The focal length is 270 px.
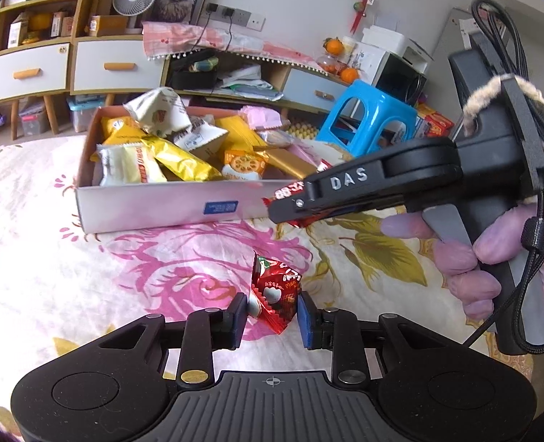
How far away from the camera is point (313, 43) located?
1269 mm

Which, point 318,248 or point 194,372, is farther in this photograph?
point 318,248

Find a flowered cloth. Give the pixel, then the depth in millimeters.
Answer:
[166, 265], 199 millimeters

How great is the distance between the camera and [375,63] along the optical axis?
1228 mm

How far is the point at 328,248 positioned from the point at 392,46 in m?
1.445

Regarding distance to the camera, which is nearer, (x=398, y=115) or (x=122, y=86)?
(x=122, y=86)

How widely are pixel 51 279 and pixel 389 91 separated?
167.4cm

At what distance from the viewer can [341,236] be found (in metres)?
0.295

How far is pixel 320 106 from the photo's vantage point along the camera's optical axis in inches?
51.10

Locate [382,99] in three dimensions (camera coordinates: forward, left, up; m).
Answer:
(0.977, -0.462, 0.514)

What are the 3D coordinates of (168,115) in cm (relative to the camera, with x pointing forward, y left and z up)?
(26.3, 11.3, 11.7)

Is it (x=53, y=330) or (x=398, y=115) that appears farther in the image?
(x=398, y=115)

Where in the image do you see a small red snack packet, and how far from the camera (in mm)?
(276, 293), 137 mm

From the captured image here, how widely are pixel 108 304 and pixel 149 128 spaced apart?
184mm

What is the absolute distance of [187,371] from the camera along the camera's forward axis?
0.198 feet

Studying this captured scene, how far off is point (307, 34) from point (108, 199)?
1499 mm

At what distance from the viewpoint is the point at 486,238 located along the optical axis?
0.106 m

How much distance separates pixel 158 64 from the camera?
83.5cm

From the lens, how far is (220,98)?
105.4 cm
